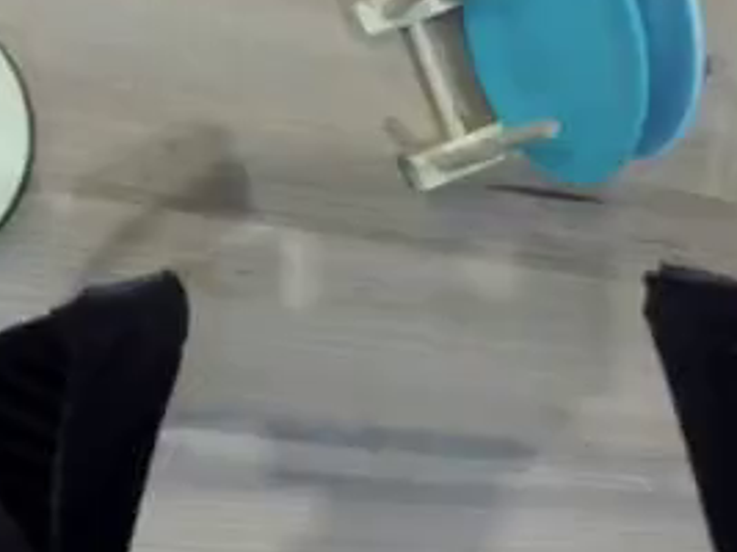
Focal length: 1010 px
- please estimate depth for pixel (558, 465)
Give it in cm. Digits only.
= 45.5
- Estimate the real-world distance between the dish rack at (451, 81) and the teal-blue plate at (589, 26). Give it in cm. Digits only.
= 9.6
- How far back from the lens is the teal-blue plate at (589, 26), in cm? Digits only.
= 34.3
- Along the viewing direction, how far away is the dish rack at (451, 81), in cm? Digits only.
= 43.0
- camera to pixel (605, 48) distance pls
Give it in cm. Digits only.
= 33.8
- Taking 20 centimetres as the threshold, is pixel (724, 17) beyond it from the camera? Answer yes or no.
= yes
